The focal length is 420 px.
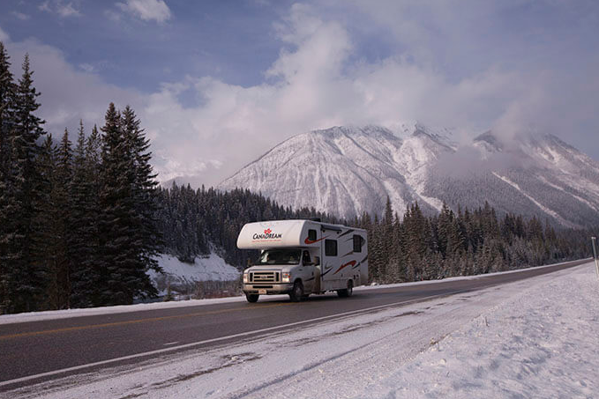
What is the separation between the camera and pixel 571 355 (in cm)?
643

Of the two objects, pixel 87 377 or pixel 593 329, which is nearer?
pixel 87 377

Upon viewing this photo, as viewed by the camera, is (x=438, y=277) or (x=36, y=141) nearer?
(x=36, y=141)

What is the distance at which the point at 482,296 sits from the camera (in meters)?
19.6

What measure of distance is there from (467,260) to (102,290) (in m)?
63.7

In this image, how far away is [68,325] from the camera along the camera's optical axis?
33.5 ft

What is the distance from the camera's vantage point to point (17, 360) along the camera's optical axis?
6324mm

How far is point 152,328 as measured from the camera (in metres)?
9.65

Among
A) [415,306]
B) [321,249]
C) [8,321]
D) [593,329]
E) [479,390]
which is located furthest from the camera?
[321,249]

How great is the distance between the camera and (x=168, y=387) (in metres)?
4.97

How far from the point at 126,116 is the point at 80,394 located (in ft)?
108

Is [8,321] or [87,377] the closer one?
[87,377]

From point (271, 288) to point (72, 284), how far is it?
62.2ft

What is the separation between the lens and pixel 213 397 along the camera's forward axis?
461 cm

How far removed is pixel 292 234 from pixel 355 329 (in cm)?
800

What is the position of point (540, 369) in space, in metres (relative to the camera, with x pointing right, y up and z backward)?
(3.17, -2.24, -5.48)

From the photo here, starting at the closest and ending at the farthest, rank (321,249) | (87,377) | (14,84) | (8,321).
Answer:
(87,377) < (8,321) < (321,249) < (14,84)

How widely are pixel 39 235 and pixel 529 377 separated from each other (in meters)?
28.5

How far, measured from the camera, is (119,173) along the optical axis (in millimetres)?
29967

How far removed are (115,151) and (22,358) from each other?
26.0 metres

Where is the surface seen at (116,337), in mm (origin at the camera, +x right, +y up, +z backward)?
(-3660, -2779, -8407)

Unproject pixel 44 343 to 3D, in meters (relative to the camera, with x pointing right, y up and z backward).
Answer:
(-4.69, -2.65, -7.73)

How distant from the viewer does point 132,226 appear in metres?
29.9
